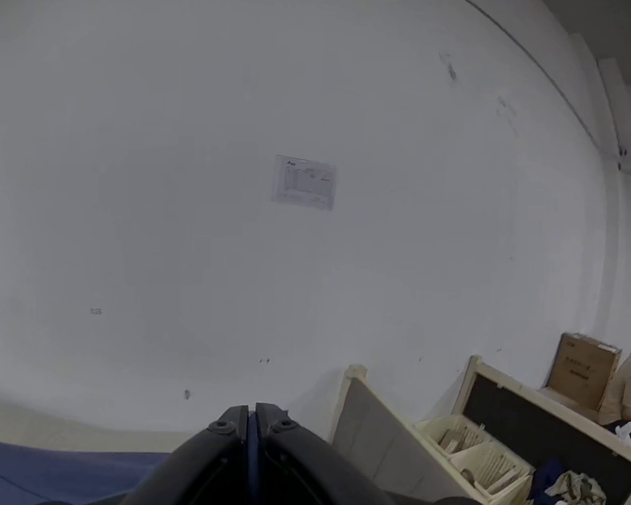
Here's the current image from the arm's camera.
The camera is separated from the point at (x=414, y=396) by 1231 mm.
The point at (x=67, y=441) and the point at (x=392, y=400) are 1357 mm apart.
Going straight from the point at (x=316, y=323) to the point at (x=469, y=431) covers 1152 mm.
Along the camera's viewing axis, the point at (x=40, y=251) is 632 mm out.
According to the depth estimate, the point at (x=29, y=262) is 614 mm from the camera.
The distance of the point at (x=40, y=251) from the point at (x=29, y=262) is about 67 mm.
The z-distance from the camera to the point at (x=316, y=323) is 1007 mm.
